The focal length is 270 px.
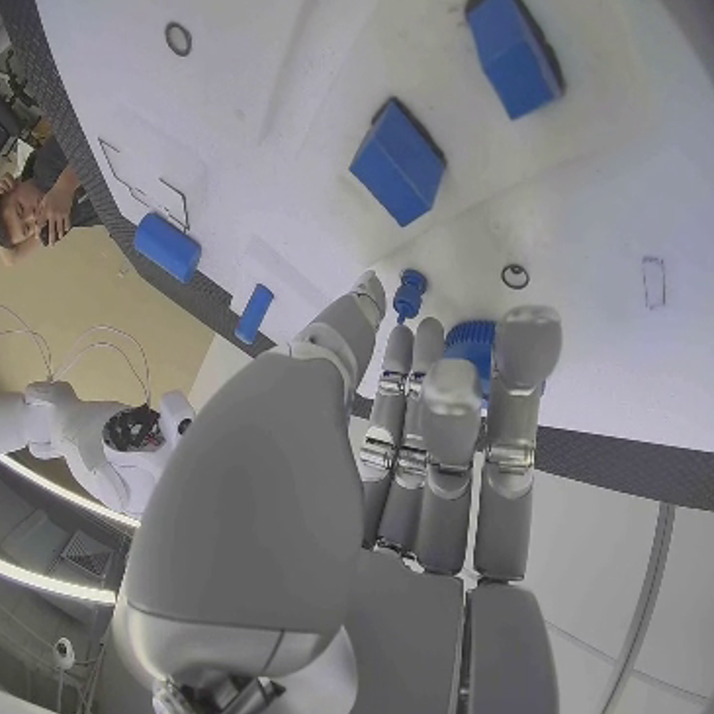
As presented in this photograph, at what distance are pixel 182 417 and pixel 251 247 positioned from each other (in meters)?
0.180

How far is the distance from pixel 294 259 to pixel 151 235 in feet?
0.471

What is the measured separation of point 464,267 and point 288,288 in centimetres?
11.7

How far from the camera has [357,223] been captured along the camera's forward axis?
0.111 metres

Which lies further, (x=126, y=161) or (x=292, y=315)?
(x=292, y=315)

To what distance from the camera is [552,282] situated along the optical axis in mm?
87

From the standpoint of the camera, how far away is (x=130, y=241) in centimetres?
33.9

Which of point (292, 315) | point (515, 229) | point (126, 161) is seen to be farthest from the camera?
point (292, 315)

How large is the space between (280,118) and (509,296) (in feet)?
0.348

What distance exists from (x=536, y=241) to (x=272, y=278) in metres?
0.155

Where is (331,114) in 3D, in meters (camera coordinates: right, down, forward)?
(-0.006, -0.060, 0.071)

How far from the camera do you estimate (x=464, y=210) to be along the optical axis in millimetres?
78

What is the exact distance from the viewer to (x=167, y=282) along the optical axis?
44.7cm

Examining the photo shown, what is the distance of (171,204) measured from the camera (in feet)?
0.424

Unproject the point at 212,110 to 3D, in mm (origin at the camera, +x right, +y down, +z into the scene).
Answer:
(-55, -82, 82)

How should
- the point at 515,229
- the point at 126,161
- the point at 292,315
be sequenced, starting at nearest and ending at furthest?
the point at 515,229
the point at 126,161
the point at 292,315

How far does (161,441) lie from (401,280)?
0.913 ft

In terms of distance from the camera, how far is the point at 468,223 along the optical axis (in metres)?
0.089

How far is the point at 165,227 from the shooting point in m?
0.188

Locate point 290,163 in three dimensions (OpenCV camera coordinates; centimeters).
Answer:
(-2.5, -6.4, 9.7)

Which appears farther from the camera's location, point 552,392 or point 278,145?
point 552,392

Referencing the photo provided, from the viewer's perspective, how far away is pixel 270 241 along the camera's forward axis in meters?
0.157

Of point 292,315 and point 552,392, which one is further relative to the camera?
point 292,315
